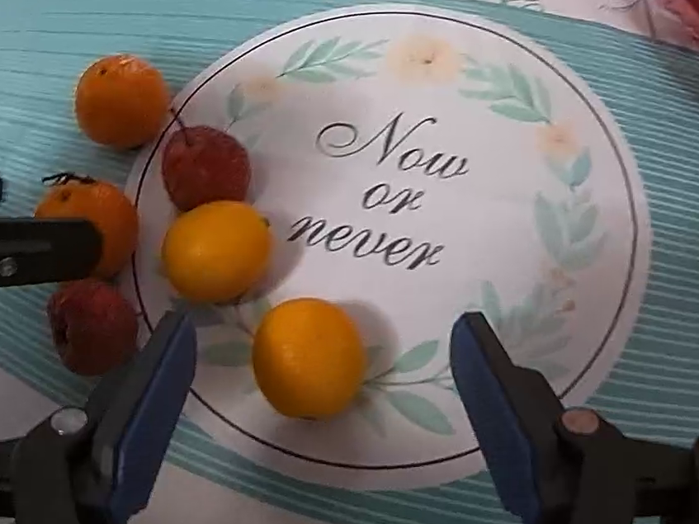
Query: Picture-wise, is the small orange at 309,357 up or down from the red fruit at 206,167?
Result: Down.
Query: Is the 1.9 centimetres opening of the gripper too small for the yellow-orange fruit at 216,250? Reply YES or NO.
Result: YES.
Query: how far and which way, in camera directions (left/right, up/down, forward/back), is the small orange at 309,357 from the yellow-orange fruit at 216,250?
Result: 2.9 centimetres to the right, then 2.6 centimetres down, then 2.1 centimetres back.
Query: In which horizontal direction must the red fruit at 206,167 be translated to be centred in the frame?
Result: Right.
